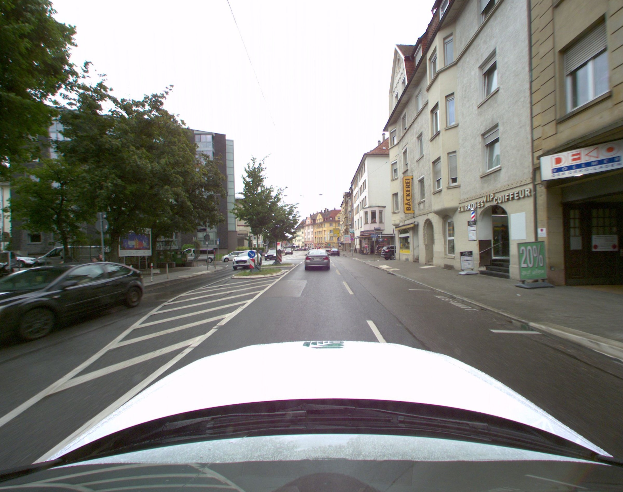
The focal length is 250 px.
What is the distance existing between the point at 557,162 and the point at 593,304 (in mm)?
3771

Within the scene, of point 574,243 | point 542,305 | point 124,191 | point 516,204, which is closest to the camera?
point 542,305

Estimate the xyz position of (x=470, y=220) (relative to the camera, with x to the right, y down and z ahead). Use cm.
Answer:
(797, -125, 1236)

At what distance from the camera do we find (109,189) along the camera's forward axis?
12551 millimetres

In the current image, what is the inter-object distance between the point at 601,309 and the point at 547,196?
442 centimetres

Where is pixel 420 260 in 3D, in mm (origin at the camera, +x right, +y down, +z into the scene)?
(8422, 1128, 19210)

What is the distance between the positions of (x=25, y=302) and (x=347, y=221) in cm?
6920

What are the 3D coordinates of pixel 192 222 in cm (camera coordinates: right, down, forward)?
(-1161, -227, 2485)

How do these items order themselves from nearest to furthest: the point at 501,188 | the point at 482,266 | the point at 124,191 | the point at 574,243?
the point at 574,243 < the point at 501,188 < the point at 482,266 < the point at 124,191

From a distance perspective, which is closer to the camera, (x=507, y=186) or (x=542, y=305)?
(x=542, y=305)

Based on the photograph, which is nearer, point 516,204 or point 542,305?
point 542,305

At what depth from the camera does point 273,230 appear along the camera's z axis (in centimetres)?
2063

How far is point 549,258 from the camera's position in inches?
322

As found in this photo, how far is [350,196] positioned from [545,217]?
56369 millimetres

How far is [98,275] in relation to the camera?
6.95 metres

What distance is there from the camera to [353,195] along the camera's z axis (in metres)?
57.3

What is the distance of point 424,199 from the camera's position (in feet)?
58.6

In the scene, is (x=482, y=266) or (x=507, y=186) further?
(x=482, y=266)

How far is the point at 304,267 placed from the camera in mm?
18903

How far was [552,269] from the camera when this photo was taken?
8141mm

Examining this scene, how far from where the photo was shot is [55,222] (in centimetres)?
2118

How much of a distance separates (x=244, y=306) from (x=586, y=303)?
840 centimetres

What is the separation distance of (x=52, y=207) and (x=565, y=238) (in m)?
32.2
